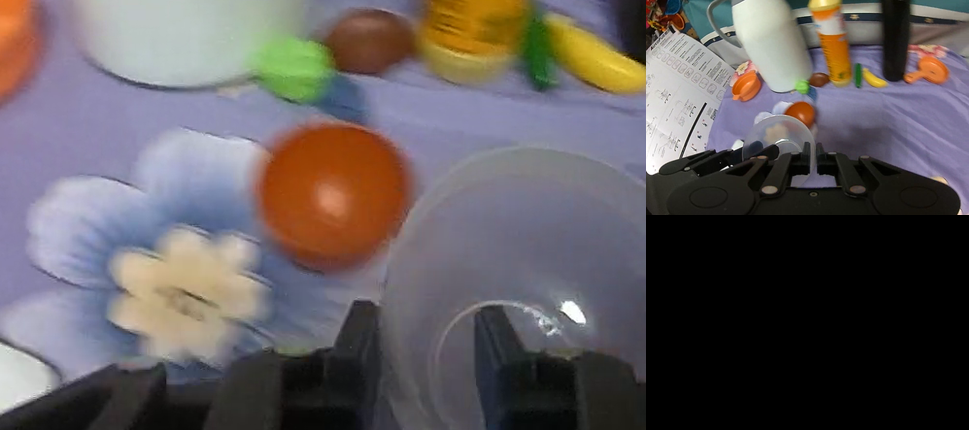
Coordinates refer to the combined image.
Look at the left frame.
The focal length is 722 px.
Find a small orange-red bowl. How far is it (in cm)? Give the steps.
Pixel: (333, 191)
Edges: (334, 121), (334, 272)
Size in pixels = 272 - 121 = 151 px
Actual size ≈ 6.4 cm
Depth = focal length * actual size / size in pixels = 722 * 6.4 / 151 = 30.6 cm
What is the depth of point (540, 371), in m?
0.107
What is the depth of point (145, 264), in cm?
28.6
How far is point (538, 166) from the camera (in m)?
0.163
